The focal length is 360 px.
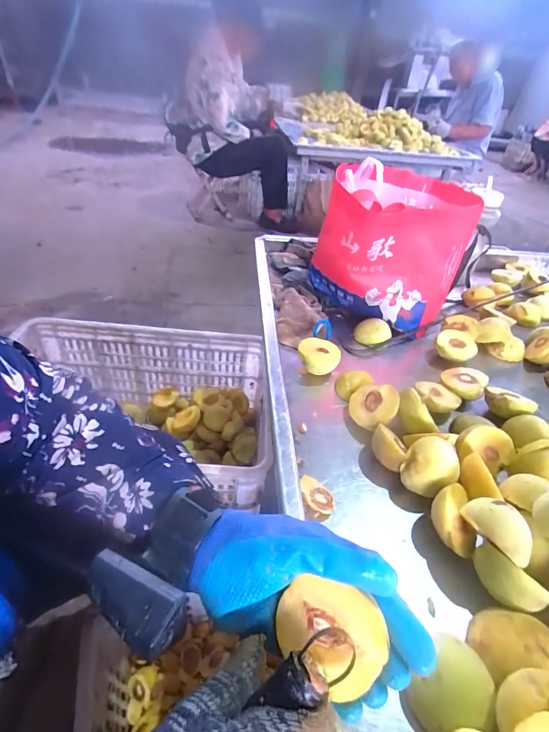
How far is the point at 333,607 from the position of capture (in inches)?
8.44

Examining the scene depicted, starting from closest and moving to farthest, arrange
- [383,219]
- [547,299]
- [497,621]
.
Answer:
1. [497,621]
2. [383,219]
3. [547,299]

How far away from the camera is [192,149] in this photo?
1650 mm

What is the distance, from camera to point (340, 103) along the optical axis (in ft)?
7.308

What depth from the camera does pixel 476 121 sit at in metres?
2.212

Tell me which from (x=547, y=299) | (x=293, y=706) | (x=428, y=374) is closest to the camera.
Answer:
(x=293, y=706)

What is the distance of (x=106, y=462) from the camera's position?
0.271 meters

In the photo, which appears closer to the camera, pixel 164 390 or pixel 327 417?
pixel 327 417

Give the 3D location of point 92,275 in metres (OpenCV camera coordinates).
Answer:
(-0.738, -0.368, 1.456)

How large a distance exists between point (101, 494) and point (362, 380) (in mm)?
370

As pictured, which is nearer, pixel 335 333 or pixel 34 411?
pixel 34 411

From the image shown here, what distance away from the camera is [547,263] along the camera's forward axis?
2.995ft

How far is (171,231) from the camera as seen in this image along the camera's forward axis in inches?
73.71

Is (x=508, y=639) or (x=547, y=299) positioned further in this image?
(x=547, y=299)

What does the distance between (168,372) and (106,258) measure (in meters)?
0.971

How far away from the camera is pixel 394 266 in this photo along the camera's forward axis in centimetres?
58.8

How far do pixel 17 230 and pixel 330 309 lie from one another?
181.4cm

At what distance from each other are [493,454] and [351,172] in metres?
0.490

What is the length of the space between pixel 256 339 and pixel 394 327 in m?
0.291

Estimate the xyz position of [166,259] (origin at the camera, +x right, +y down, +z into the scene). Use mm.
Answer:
(-470, -463, 1561)

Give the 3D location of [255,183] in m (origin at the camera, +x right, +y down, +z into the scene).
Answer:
(-0.098, -0.958, 1.878)

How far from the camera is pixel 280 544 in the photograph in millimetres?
213

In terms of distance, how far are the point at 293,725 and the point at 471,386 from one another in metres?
0.470
